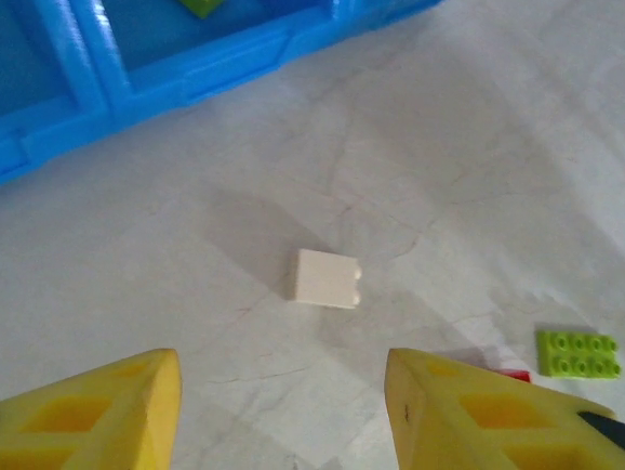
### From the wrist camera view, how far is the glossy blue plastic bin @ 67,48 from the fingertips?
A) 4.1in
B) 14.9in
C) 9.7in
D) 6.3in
D)

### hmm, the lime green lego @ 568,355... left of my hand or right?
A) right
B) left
A)

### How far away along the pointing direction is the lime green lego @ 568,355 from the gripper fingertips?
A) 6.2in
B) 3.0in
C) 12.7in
A)

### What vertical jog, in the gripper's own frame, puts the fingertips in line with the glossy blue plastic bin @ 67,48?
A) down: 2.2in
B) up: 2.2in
B)

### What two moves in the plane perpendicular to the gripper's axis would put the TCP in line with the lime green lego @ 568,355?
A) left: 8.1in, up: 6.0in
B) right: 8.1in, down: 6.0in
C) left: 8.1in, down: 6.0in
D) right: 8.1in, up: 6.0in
B)

